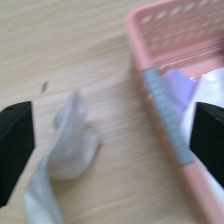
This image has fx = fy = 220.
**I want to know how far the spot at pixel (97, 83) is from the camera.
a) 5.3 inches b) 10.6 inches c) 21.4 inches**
b

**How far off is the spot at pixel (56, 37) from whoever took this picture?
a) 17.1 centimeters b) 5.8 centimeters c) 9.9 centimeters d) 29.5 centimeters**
d

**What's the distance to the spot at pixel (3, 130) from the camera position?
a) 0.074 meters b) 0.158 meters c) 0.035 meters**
a

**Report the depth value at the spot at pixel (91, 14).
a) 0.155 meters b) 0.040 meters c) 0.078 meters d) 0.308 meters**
d

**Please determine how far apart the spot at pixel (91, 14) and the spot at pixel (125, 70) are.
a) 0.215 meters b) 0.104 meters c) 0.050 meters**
b

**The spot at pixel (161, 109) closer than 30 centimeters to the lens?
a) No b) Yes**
b

